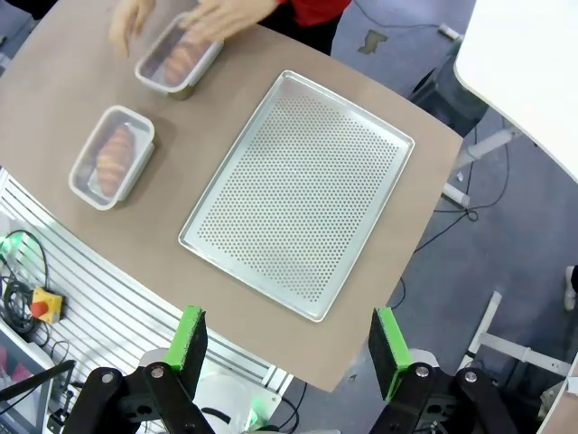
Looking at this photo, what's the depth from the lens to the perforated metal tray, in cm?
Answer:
61.0cm
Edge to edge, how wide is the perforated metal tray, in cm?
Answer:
30.9cm
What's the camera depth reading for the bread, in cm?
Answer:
57.4cm
